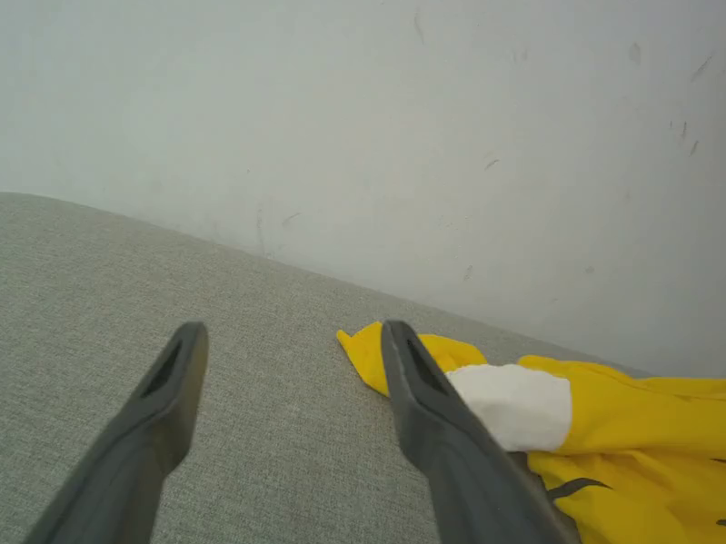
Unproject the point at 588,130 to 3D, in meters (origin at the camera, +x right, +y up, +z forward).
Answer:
(0.226, 0.144, 0.479)

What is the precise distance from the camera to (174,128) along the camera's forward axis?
1.687 ft

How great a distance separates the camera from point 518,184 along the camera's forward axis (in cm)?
51.0

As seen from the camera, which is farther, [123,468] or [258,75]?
[258,75]

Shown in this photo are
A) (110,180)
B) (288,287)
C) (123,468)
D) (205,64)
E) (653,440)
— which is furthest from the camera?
(110,180)

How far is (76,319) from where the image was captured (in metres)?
0.266

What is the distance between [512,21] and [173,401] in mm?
480

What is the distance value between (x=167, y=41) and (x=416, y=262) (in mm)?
381

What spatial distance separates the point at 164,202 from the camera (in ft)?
1.838

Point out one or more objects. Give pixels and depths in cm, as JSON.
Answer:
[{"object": "plain pale wall", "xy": [313, 90], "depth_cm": 48.3}]

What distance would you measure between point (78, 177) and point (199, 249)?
0.936 ft

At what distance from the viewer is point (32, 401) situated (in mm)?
205

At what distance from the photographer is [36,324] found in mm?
252

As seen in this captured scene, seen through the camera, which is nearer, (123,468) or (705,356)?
(123,468)

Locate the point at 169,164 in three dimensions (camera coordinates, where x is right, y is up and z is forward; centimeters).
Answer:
(-23.9, 13.3, 53.6)

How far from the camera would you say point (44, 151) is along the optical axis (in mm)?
540

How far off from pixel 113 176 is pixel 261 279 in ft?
1.028

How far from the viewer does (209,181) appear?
54.0 centimetres
